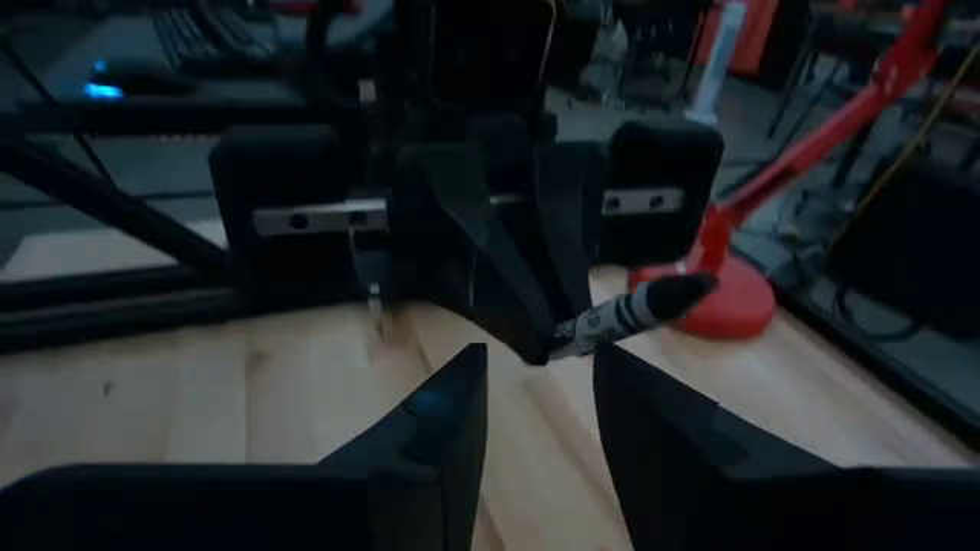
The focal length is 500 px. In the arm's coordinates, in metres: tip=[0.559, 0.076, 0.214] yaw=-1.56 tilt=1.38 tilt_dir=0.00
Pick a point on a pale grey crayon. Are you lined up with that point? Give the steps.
Pale grey crayon: pixel (631, 311)
Where the gripper would land if it went straight down: below the image
Gap right in the image ≈ 0.014 m
Gap up in the image ≈ -0.005 m, after correcting for the viewing angle (in raw pixels, the point is above the landing spot)
Image right, in the arm's axes = (cos(yaw), sin(yaw)) = (cos(-1.56), sin(-1.56)) = (0.011, -1.000)
Image up, in the arm's axes = (-sin(yaw), cos(yaw)) = (1.000, 0.011)
Move = gap right × image right + gap up × image up = 0.014 × (0.011, -1.000) + (-0.005) × (1.000, 0.011) = (-0.005, -0.014) m
Goal = tip + move = (0.559, 0.076) + (-0.005, -0.014) = (0.554, 0.062) m
Length of the move = √((-0.005)² + (-0.014)²) = 0.015 m
Lined up (within 0.02 m)? 0.015 < 0.02, so yes
